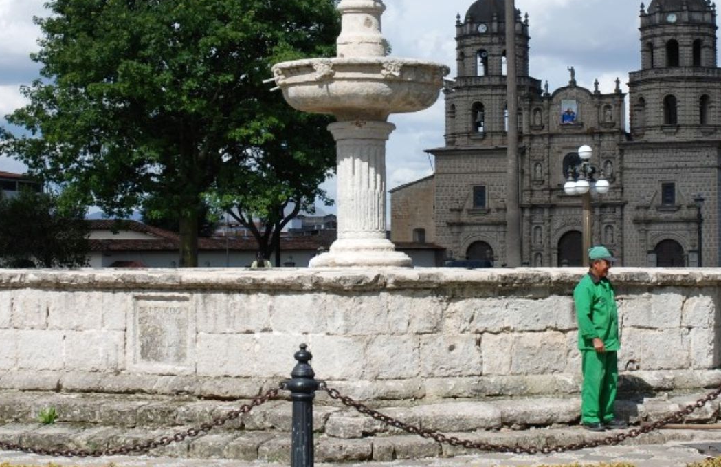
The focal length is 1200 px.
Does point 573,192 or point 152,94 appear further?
point 152,94

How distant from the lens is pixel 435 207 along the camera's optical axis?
78.2m

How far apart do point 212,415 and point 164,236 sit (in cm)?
3823

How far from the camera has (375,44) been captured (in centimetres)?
1051

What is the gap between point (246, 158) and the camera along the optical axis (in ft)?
95.2

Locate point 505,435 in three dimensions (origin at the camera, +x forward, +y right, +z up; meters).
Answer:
(8.21, 1.00, -1.38)

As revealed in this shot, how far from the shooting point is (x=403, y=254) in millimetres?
9910

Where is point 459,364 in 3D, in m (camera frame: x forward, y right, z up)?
(8.64, 0.72, -0.94)

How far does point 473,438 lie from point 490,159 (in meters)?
69.0

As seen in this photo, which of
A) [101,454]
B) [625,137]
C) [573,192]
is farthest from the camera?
[625,137]

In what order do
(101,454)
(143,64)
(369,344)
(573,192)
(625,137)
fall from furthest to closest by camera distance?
(625,137)
(143,64)
(573,192)
(369,344)
(101,454)

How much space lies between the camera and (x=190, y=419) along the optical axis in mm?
8480

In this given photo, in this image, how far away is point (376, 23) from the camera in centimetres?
1057

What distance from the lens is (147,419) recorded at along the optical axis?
8621 mm

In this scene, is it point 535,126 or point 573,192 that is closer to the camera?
point 573,192

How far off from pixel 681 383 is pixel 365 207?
290 centimetres

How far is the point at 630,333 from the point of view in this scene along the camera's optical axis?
928cm

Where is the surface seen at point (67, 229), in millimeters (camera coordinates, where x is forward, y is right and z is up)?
(40928, -9884, 150)

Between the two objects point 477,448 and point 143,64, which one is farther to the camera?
point 143,64

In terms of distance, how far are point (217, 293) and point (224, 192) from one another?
1919 centimetres

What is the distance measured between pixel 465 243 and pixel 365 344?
224 feet

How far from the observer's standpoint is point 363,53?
1049 cm

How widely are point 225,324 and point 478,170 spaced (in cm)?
6866
